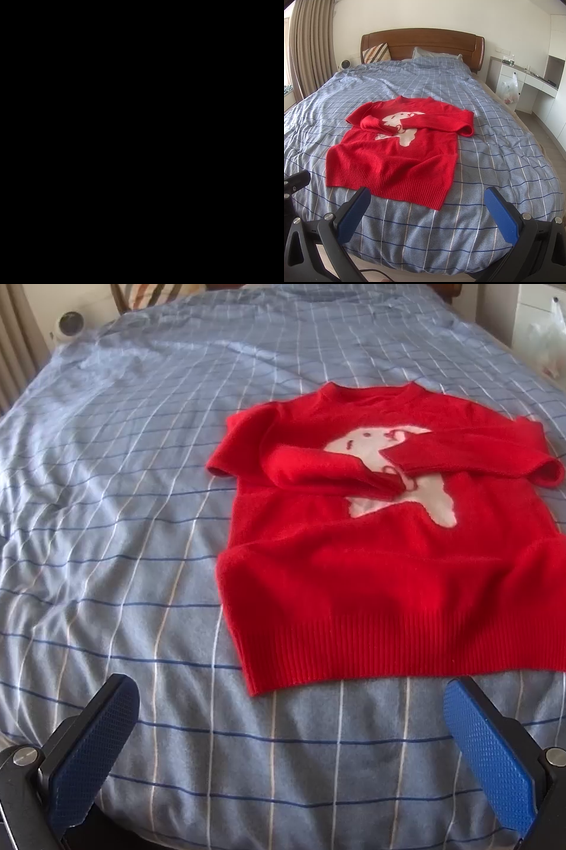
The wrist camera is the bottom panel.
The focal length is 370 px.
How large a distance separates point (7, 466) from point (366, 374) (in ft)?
2.153

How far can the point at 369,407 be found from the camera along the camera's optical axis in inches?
18.82

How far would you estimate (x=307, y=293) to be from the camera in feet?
3.585

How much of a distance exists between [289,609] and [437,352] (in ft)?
2.418

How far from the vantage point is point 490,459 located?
0.375m

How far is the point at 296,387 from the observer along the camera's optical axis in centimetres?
54.3

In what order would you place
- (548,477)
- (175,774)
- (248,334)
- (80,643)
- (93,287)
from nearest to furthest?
(175,774), (80,643), (548,477), (248,334), (93,287)

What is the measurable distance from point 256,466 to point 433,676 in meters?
0.272

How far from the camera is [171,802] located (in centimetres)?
22.5

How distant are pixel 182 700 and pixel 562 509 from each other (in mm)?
425

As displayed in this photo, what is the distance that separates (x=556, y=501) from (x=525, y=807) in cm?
40.3

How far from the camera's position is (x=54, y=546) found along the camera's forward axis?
36.2 cm

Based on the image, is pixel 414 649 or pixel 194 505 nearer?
pixel 414 649

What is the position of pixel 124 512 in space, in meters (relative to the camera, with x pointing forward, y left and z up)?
(0.372, 0.173, 0.060)

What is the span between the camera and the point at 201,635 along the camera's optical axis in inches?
10.65

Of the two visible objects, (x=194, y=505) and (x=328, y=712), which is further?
(x=194, y=505)

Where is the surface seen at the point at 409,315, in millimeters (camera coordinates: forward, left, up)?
(903, -394, 794)

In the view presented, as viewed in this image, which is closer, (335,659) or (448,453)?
(335,659)

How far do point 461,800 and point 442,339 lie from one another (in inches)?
38.19

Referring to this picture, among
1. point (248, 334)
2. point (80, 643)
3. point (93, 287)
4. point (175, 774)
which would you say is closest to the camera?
point (175, 774)

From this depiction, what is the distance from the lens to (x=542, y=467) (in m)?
0.349

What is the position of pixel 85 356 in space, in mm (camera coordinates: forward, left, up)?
(906, 635, 679)

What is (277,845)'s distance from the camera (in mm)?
215
